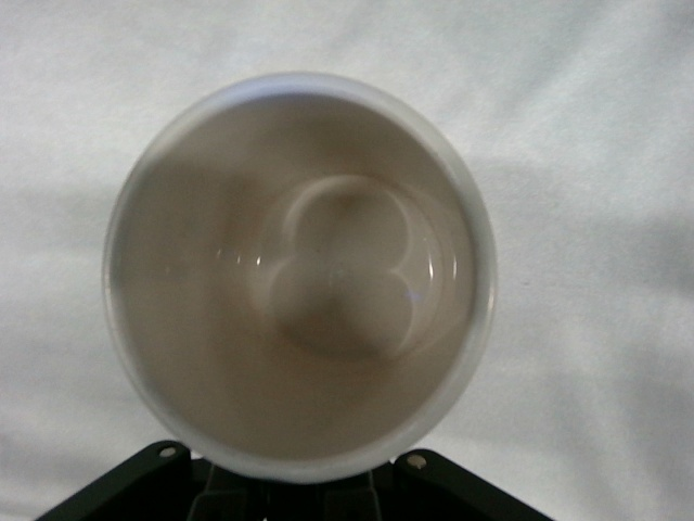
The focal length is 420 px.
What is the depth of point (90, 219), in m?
0.209
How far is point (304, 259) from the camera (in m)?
0.186
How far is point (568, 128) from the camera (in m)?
0.181
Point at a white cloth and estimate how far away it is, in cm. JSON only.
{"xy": [562, 100], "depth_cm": 18.0}
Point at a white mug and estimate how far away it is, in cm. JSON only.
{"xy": [299, 261], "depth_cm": 18.6}
